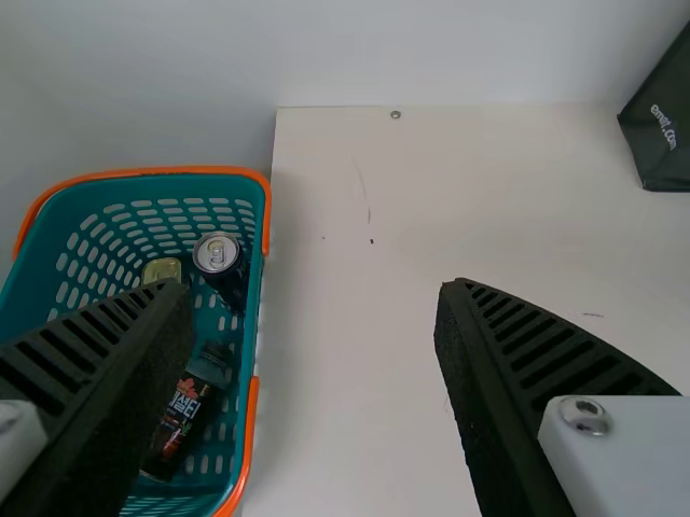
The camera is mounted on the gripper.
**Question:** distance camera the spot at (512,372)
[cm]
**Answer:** I'd estimate 8.2 cm.

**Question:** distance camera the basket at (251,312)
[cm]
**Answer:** I'd estimate 39.6 cm.

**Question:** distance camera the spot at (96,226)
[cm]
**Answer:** I'd estimate 53.7 cm.

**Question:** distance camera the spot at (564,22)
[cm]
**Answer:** I'd estimate 49.7 cm.

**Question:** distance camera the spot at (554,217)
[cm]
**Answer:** I'd estimate 51.2 cm.

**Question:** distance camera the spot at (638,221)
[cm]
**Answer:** I'd estimate 50.5 cm.

